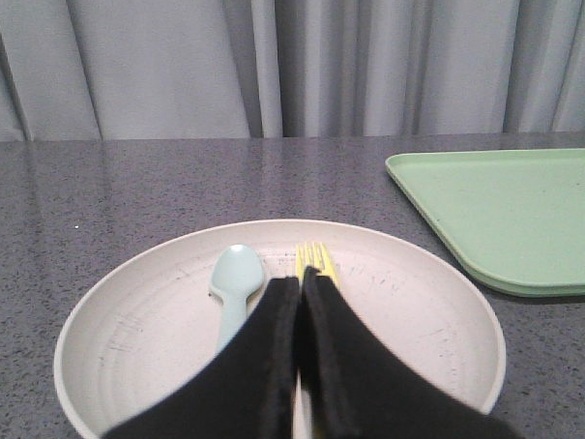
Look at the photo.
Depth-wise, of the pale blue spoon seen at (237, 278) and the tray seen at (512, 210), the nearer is the pale blue spoon.
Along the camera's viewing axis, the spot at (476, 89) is 63.2 centimetres out.
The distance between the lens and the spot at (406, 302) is 27.1 centimetres.
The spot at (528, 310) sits 27.2 centimetres from the camera.
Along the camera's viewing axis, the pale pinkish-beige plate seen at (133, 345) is 24.2 centimetres out.
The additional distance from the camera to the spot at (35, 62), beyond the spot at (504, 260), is 25.3 centimetres.
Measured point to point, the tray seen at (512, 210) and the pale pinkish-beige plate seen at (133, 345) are 31.1 centimetres apart.
